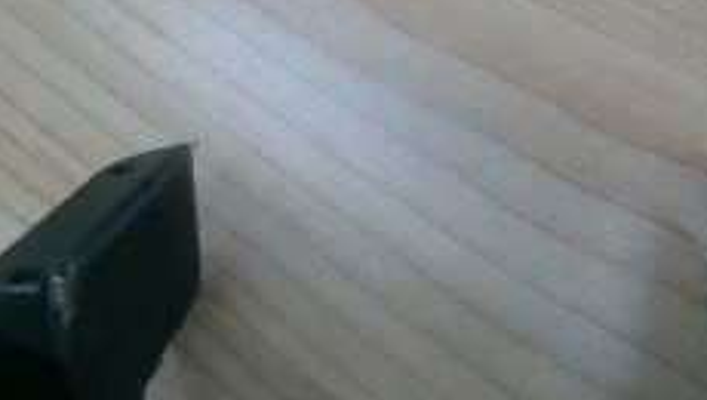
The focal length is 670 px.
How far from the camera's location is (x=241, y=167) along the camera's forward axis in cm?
11.6

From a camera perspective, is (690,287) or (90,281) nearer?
(90,281)

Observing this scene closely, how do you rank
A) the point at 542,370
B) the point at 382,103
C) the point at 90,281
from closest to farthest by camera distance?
1. the point at 90,281
2. the point at 542,370
3. the point at 382,103

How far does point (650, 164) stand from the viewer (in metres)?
0.111

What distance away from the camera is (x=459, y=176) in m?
0.112

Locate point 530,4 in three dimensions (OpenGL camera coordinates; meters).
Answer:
(0.034, 0.038, -0.126)

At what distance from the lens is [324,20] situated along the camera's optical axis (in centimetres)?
12.7

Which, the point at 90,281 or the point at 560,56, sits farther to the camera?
the point at 560,56

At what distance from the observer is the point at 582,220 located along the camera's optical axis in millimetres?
108

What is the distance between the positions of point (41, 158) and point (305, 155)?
0.046 m

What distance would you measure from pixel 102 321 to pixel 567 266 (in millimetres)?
69

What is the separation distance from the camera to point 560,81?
11.8 cm

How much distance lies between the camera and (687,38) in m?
0.120

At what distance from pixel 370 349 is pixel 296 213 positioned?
0.083 ft

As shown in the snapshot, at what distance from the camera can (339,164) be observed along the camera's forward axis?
0.377ft

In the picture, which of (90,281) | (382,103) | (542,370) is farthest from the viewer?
(382,103)

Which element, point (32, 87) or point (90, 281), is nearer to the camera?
point (90, 281)

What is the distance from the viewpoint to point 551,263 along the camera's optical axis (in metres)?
0.106

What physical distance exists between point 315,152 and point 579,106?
48mm

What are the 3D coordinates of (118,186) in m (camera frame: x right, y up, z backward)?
(-0.027, 0.002, -0.080)

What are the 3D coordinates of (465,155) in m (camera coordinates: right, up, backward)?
(0.019, 0.008, -0.113)

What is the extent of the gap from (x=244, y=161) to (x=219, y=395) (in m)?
0.038

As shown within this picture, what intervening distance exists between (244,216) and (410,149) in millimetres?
30
